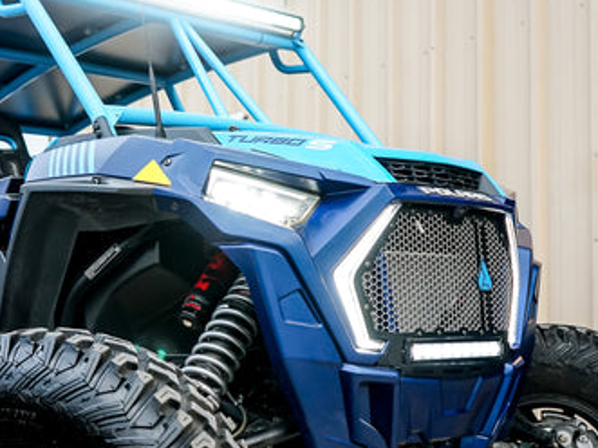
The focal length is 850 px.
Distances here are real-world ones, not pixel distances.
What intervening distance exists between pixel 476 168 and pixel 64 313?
1.37 m

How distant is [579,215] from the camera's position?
207 inches

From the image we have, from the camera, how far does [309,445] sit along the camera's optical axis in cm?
220

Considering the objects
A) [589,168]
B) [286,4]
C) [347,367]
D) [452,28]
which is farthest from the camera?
[286,4]

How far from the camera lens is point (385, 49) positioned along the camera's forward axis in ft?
21.8

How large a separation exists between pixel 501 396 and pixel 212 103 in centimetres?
164

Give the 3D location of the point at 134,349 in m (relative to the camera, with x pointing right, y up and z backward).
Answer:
(-0.39, -0.30, -2.00)

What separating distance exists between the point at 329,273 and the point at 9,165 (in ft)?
9.05

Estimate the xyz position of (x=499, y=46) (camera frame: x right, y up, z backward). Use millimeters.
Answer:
(1307, 1164, -5872)

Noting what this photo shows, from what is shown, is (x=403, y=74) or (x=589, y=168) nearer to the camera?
(x=589, y=168)

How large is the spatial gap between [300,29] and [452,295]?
1742 mm

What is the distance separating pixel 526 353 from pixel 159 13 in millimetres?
1886

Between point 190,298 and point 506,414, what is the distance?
1047mm

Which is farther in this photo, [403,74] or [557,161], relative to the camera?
[403,74]

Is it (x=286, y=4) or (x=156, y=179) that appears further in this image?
(x=286, y=4)

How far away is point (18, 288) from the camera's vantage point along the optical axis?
8.63ft

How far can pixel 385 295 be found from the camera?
2.31m

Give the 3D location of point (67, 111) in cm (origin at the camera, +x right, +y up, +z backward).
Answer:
(-134, 66, -490)

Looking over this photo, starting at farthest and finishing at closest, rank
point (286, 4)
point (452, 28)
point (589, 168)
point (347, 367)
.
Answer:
point (286, 4) → point (452, 28) → point (589, 168) → point (347, 367)

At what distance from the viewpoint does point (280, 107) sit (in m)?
7.60

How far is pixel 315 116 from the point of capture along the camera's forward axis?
23.6 ft

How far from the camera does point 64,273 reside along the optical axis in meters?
2.57

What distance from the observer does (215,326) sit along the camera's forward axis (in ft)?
7.51
